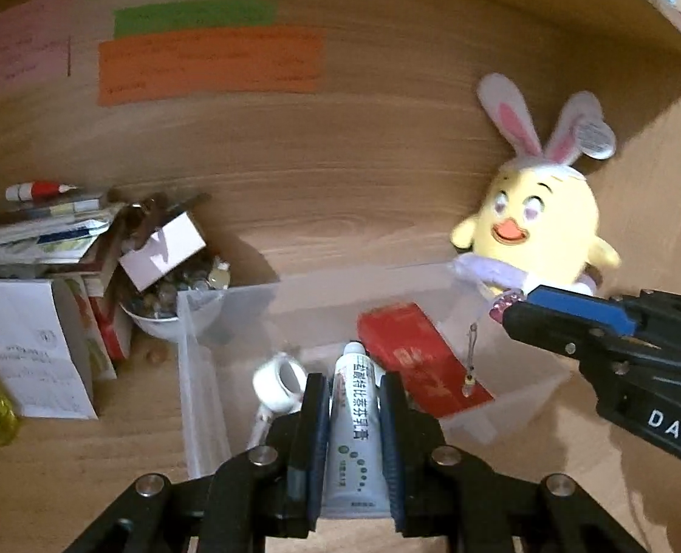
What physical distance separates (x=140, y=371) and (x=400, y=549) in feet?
0.847

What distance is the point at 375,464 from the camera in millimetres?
87

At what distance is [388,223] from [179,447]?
324 mm

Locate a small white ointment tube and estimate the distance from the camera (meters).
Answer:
[355, 420], 0.103 meters

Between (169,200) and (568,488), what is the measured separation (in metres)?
0.369

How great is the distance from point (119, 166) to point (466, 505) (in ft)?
1.194

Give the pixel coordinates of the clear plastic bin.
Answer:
(198,384)

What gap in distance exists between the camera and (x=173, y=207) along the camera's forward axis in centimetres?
29.0

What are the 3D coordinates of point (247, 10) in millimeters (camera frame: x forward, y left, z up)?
(261, 84, 236)

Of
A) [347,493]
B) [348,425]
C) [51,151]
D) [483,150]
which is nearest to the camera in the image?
[347,493]

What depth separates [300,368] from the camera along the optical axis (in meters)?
0.276

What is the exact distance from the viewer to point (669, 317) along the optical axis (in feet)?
0.415

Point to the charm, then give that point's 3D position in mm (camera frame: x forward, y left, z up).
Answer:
(502, 306), at (179, -83, -15)

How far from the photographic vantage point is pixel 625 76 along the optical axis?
0.945 feet

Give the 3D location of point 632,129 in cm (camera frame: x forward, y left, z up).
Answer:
(30.1, -32.4, 17.1)

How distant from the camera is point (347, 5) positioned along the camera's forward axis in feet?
0.934

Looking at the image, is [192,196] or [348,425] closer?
[348,425]

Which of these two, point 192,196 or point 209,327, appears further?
point 192,196

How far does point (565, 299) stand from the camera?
0.531ft

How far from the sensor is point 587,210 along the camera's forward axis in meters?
0.327
